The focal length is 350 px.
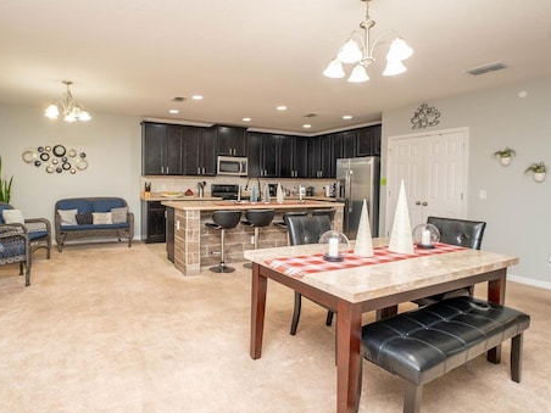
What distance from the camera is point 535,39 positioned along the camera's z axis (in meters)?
3.21

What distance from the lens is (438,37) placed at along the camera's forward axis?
121 inches

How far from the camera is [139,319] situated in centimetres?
294

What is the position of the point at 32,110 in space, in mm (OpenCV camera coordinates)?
(-4265, -1685, 5665)

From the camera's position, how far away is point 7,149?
550cm

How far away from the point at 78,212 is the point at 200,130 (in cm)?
283

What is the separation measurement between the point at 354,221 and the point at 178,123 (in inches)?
158

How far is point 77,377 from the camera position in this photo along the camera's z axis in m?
2.05

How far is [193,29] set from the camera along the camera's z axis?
280 cm

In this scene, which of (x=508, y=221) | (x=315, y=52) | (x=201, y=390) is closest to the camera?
(x=201, y=390)

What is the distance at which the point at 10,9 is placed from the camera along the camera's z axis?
2.37 m

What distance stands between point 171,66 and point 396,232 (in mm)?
2830

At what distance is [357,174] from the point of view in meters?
6.89

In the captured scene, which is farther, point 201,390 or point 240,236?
point 240,236

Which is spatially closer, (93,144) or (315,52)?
(315,52)

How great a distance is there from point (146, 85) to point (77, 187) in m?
2.91

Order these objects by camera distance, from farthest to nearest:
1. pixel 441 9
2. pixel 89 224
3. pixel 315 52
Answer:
pixel 89 224, pixel 315 52, pixel 441 9

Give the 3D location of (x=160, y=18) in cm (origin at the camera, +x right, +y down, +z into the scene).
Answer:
(-90, -146, 261)

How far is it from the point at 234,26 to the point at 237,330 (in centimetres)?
246

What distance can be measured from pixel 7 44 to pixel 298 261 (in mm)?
3324

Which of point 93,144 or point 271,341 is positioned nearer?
point 271,341

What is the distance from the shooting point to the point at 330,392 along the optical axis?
207 cm

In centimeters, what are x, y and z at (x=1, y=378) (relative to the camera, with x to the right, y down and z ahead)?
(-167, 105, 198)
